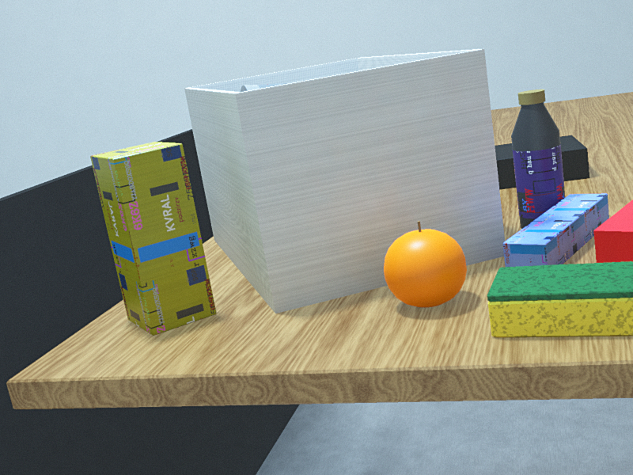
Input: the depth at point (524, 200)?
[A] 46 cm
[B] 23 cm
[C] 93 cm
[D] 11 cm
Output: C
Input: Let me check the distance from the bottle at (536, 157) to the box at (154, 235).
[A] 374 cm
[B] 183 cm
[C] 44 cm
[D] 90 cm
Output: C
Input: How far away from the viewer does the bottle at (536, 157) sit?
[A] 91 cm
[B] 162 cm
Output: A
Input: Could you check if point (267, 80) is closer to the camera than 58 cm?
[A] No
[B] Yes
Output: A
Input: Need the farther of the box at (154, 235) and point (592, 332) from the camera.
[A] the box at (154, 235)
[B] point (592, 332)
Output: A
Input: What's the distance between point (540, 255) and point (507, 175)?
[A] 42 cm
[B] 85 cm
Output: A
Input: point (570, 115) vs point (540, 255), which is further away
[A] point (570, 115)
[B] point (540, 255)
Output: A
